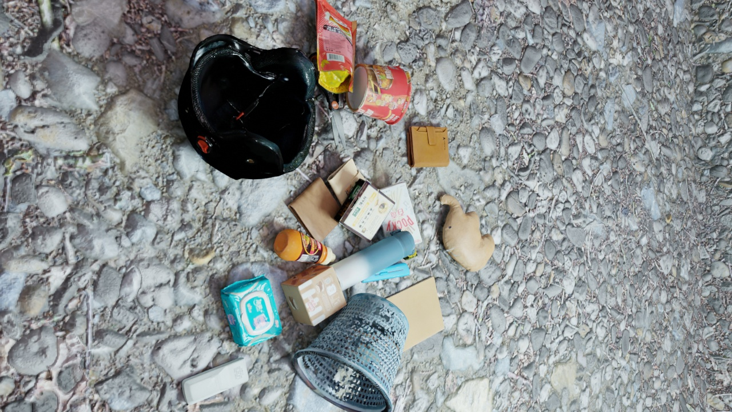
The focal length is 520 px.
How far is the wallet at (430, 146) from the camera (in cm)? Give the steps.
Edge pixels: (407, 146), (448, 146)
Physical size ≈ 10.7 cm
Size in pixels = 448 − 407 = 41 px
Depth = focal length × physical size / size in pixels = 520 × 10.7 / 41 = 135.7 cm
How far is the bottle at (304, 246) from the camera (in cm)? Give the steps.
Edge pixels: (273, 249), (335, 256)
Physical size ≈ 13.4 cm
Size in pixels = √((335 − 273)² + (256 − 249)²) = 62 px
Depth = focal length × physical size / size in pixels = 520 × 13.4 / 62 = 112.4 cm
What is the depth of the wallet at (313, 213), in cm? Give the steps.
Edge pixels: (301, 192), (334, 227)
Physical size ≈ 10.7 cm
Size in pixels = √((334 − 301)² + (227 − 192)²) = 48 px
Depth = focal length × physical size / size in pixels = 520 × 10.7 / 48 = 115.9 cm
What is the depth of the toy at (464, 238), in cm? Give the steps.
Edge pixels: (440, 198), (484, 266)
Physical size ≈ 21.9 cm
Size in pixels = √((484 − 440)² + (266 − 198)²) = 81 px
Depth = focal length × physical size / size in pixels = 520 × 21.9 / 81 = 140.6 cm
